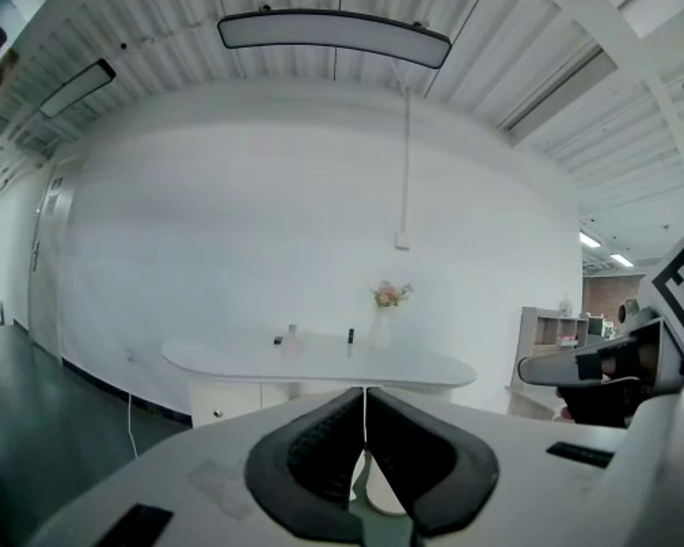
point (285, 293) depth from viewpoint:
108.5 cm
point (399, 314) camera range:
110.6 cm
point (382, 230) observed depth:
115.2 cm
